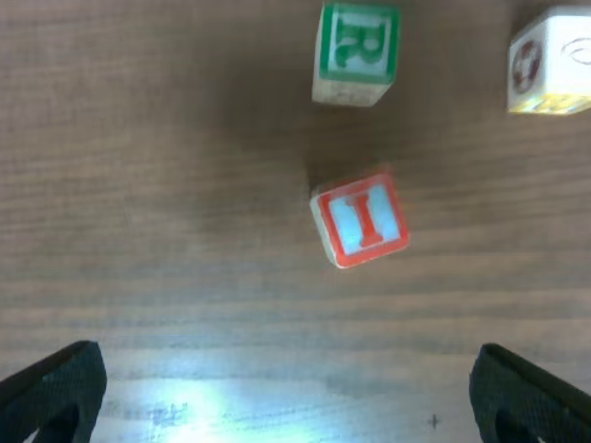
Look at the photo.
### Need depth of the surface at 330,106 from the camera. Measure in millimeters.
183 mm

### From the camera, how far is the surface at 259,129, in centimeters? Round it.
18 cm

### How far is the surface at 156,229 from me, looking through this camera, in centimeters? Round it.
18 cm

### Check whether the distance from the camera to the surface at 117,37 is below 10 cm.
no

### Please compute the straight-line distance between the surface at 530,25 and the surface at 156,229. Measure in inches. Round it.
7 in

